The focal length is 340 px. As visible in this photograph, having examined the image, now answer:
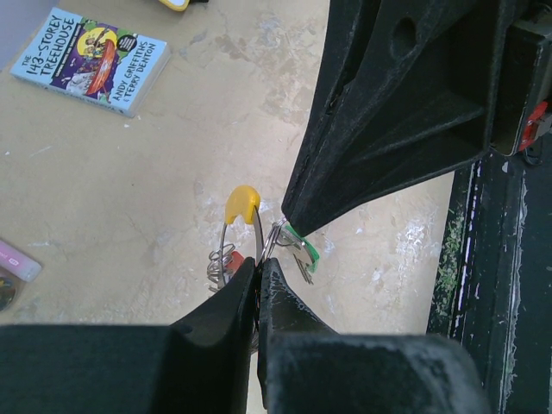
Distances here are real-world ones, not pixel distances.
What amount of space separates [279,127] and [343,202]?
377 millimetres

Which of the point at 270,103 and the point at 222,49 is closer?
the point at 270,103

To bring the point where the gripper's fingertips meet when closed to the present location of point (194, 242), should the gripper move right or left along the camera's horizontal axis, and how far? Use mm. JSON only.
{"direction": "left", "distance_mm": 101}

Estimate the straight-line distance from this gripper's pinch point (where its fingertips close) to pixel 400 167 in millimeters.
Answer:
72

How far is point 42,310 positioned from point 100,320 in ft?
0.233

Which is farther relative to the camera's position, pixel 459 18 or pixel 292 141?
pixel 292 141

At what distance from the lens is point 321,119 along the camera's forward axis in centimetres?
11.8

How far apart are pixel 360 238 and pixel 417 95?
0.337 m

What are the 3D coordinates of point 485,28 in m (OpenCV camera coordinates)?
(0.056, -0.050, 0.091)

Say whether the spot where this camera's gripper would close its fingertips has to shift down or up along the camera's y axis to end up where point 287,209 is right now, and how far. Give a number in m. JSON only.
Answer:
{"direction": "up", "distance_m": 0.025}

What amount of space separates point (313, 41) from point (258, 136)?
8.09 inches

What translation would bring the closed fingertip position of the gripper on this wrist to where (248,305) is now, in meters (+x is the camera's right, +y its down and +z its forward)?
(-0.002, 0.005, -0.044)

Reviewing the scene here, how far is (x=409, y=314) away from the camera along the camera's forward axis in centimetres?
40.5

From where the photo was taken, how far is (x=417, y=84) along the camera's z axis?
11.0 centimetres

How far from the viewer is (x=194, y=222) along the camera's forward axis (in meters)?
0.438

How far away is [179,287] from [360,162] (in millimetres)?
341

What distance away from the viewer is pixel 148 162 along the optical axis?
0.466 m

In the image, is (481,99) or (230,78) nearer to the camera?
(481,99)

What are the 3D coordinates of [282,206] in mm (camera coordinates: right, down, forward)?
(1, -1, 141)

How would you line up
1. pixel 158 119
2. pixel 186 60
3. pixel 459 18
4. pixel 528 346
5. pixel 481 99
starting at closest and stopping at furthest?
pixel 459 18 < pixel 481 99 < pixel 528 346 < pixel 158 119 < pixel 186 60

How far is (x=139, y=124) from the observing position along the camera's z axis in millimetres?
487

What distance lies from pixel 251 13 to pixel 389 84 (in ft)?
1.874

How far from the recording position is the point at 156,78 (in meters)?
0.514

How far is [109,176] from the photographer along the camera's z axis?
0.457 meters

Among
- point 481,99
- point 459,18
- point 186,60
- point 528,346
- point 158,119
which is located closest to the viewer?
point 459,18

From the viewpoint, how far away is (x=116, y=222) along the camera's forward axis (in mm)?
434

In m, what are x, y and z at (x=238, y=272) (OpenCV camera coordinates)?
(-0.015, 0.023, 0.123)
